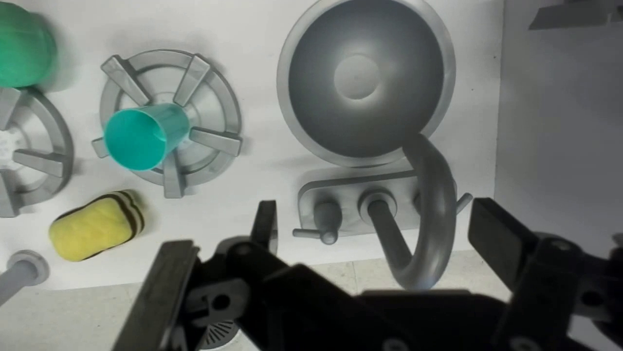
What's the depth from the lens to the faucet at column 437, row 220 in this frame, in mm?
Maybe 183 millimetres.

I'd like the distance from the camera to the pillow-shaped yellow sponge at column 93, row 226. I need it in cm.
Around 34.2 centimetres.

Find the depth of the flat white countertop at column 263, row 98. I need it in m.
The depth is 0.344 metres.

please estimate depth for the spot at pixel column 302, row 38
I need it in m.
0.324 metres, roughly.

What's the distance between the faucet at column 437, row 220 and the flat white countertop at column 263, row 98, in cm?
Best guess: 21.9 centimetres.

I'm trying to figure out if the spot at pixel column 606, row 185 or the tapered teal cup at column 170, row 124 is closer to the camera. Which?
I'd say the spot at pixel column 606, row 185.

